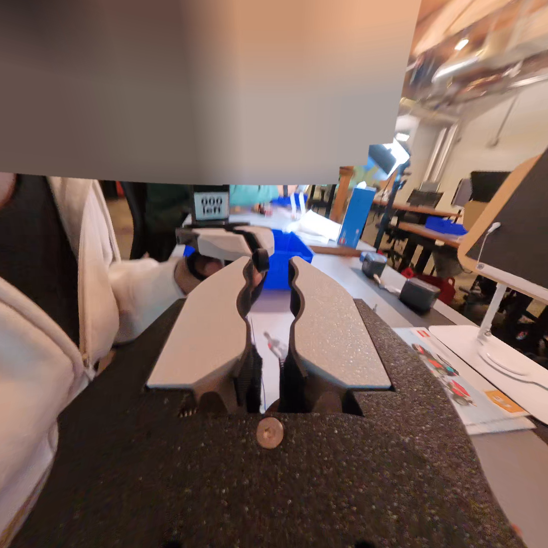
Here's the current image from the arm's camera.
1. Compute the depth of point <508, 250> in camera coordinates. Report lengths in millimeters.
416 mm.
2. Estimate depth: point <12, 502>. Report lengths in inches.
6.9 in.
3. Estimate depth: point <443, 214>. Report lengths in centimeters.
235.8 cm.
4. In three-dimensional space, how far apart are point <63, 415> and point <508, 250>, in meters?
0.674 m.
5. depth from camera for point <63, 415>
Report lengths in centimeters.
21.3 cm.
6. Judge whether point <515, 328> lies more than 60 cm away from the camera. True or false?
True.
